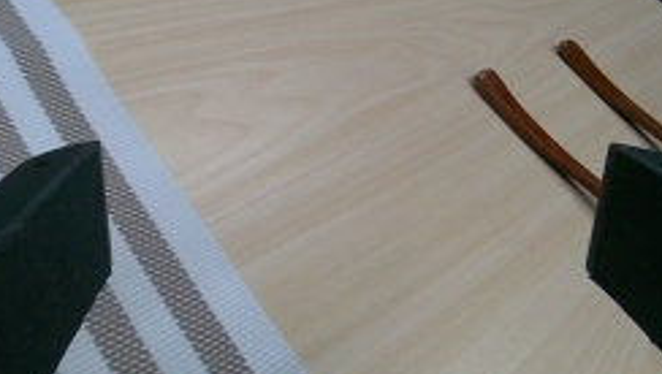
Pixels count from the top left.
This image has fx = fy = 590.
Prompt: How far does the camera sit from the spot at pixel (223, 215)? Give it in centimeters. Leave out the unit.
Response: 20.4

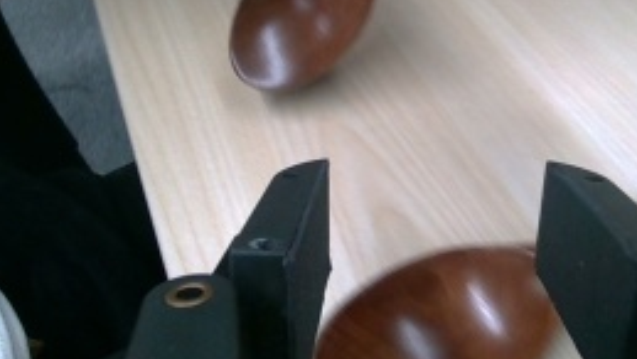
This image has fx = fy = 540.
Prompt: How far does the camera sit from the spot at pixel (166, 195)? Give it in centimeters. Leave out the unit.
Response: 19.3

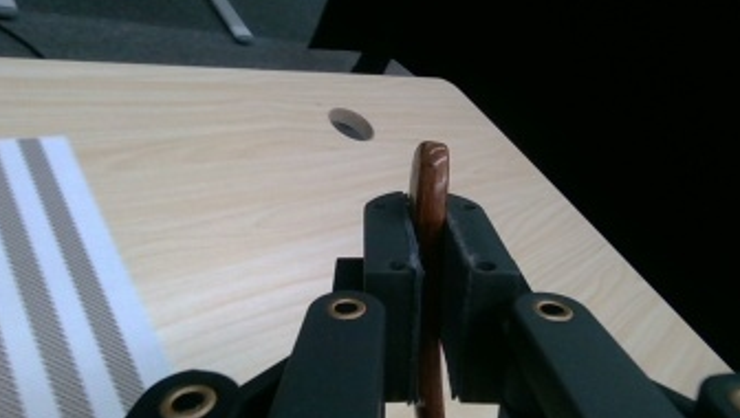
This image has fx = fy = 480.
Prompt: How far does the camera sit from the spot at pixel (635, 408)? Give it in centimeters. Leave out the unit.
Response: 5.1

